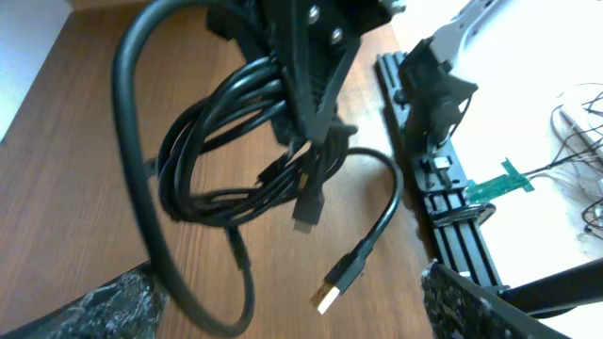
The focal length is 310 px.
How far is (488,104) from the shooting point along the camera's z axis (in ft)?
5.118

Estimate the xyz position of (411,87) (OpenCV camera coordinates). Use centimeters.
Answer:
(13.4, -10.2, 37.6)

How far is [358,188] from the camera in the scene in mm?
466

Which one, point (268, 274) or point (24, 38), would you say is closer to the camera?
point (268, 274)

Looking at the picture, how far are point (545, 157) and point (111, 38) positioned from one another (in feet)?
5.637

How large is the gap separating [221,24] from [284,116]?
0.219ft

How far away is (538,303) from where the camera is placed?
0.256 metres

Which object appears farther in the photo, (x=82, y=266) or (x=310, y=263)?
(x=82, y=266)

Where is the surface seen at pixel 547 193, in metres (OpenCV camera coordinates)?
(1.069, 0.102, 1.317)

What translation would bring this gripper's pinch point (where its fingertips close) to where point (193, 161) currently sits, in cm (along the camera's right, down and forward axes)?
(-5.1, -3.8, 5.0)

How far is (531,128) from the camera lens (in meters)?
1.462

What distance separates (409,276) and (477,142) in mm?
1299

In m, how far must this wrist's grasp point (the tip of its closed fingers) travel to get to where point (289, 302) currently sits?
0.328

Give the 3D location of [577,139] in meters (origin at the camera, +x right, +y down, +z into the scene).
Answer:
(1.284, -0.142, 1.414)

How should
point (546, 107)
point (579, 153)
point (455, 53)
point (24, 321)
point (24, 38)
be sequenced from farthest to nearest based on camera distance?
point (546, 107) > point (579, 153) > point (24, 38) > point (24, 321) > point (455, 53)

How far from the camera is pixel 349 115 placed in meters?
0.541

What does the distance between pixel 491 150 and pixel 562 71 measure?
0.684 meters

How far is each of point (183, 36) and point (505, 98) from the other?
1.580 m

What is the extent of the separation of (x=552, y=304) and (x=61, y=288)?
57.9 cm

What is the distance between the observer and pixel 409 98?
38.4 centimetres

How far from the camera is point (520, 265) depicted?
1.187 metres

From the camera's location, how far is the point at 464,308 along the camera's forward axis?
7.7 cm

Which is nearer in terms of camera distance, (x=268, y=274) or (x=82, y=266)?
(x=268, y=274)

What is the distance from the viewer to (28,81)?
67.0cm

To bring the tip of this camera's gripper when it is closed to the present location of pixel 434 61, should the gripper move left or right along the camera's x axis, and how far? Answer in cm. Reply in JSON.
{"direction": "right", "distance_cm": 15.1}

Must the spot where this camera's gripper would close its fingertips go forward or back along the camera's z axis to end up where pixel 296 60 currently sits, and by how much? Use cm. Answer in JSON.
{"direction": "forward", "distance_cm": 5.1}

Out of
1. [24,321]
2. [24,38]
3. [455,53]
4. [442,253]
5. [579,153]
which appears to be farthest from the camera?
[579,153]
